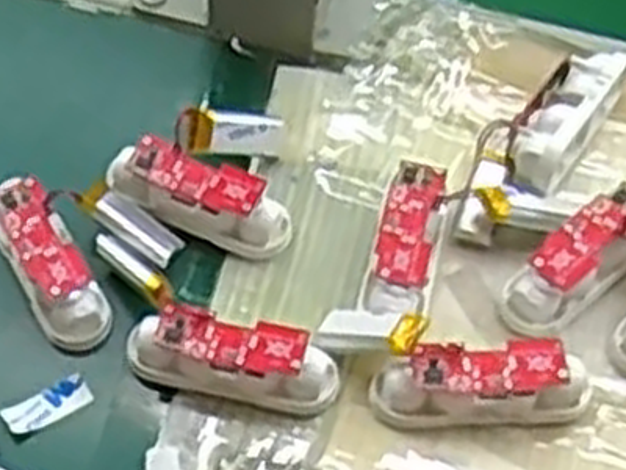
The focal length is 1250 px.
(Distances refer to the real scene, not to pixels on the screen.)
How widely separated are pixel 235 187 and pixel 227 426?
0.250 feet

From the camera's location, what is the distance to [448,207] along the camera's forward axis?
408mm

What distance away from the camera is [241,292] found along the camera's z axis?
395mm

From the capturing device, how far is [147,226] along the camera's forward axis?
0.397 meters

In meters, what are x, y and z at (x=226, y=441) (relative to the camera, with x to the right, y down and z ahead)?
(-0.025, 0.061, 0.365)

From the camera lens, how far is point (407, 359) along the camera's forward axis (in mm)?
366

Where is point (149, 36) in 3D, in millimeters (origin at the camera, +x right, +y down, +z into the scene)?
(-59, -72, 454)

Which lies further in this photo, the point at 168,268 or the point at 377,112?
the point at 377,112

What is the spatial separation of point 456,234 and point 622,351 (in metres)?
0.063

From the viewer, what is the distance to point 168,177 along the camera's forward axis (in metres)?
0.395

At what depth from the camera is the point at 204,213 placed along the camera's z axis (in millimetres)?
399

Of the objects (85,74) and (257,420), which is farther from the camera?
(85,74)

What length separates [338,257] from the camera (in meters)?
0.404

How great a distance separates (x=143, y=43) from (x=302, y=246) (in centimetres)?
10.4

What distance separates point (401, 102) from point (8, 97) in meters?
0.135

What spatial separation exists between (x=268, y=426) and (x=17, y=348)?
81mm

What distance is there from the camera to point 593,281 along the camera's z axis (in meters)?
0.393

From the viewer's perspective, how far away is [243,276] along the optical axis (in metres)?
0.399

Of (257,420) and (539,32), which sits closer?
(257,420)

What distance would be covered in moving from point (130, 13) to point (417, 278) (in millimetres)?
155

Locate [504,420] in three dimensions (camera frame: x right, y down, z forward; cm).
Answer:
(5.6, 5.5, 37.2)
